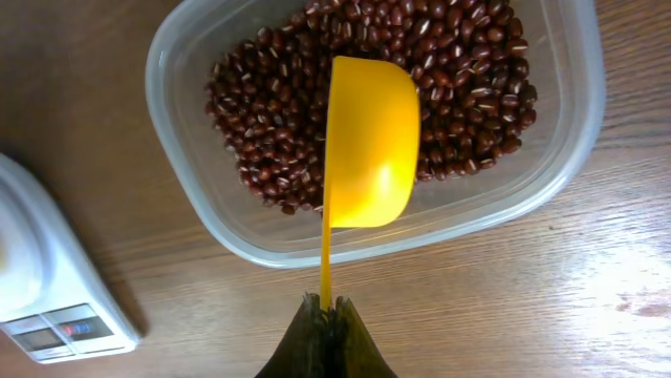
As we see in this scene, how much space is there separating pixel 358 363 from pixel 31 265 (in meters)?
0.331

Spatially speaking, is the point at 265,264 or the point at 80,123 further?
the point at 80,123

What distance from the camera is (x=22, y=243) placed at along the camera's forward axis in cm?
26.5

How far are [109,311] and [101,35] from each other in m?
0.226

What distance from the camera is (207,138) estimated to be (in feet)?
0.523

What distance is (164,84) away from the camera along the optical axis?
13.9cm

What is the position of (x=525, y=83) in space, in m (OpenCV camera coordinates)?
(0.075, -0.041, 0.131)

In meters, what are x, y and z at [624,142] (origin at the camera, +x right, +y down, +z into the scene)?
(0.143, -0.022, 0.165)

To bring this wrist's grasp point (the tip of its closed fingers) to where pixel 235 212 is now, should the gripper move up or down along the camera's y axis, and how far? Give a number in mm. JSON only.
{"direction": "up", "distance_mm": 23}

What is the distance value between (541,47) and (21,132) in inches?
14.40

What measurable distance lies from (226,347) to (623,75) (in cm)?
32.4

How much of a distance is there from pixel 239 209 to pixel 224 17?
8.7 centimetres

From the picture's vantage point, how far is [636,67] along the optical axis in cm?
15.4

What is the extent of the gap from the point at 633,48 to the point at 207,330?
0.337m

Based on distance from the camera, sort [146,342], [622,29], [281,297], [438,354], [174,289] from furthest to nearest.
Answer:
[146,342]
[174,289]
[281,297]
[438,354]
[622,29]

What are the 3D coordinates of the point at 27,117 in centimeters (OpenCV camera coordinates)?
(-24.4, -5.7, 26.9)

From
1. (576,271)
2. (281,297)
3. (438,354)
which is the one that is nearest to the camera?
(576,271)

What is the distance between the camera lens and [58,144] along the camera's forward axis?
0.270 meters

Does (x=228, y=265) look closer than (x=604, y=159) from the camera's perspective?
No

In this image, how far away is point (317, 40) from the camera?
152 mm

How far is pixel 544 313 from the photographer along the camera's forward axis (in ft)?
0.669

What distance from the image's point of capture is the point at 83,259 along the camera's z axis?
288 millimetres

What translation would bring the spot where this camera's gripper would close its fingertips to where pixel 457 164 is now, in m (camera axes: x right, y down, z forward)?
(0.055, -0.045, 0.054)

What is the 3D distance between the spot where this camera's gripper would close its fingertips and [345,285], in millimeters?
146

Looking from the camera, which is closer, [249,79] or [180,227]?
[249,79]

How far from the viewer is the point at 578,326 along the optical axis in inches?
7.91

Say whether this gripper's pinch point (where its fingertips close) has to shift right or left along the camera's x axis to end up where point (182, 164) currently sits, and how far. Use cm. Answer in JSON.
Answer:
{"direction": "left", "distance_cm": 6.6}
